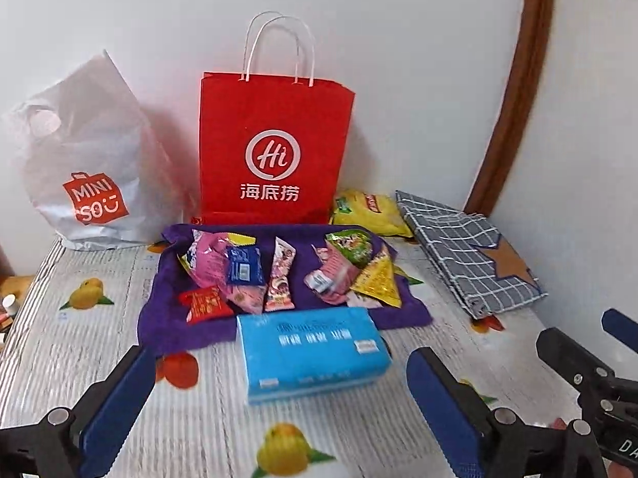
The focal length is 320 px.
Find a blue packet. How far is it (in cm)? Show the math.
Pixel: (242, 259)
Edges: (245, 246), (246, 285)
Span in the image = sqrt((246 - 245)^2 + (285 - 246)^2) = 39 px
True span: about 5.3 cm
Distance = focal length * true span / span in the image = 320 * 5.3 / 39 = 43.5 cm
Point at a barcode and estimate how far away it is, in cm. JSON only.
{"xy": [365, 345], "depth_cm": 32.2}
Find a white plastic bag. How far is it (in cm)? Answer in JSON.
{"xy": [94, 167], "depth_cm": 36.9}
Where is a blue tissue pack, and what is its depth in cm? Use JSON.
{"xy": [296, 352], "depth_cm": 30.7}
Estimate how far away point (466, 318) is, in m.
0.45
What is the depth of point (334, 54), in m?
0.47
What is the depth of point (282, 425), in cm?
29.8
